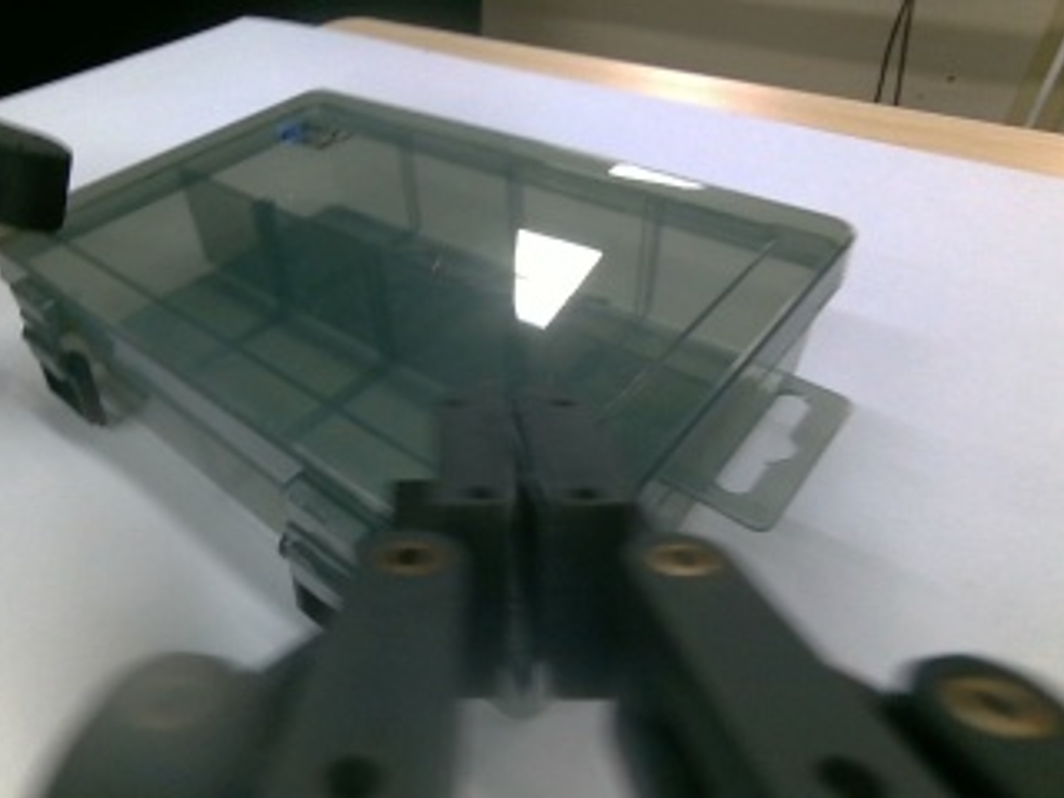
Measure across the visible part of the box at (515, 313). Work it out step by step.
Actual span ≈ 21.1 cm
Edge pixels: (53, 392), (847, 258)
Span in pixels = √((847 − 53)² + (392 − 258)²) = 805 px
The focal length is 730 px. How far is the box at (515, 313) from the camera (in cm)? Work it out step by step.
Depth = focal length × actual span ÷ span in pixels = 730 × 21.1 ÷ 805 = 19.1 cm
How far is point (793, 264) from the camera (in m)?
0.177
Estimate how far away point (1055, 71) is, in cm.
110.6
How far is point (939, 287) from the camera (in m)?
0.225
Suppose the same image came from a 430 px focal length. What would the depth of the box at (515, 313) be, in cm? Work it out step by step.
Depth = focal length × actual span ÷ span in pixels = 430 × 21.1 ÷ 805 = 11.3 cm
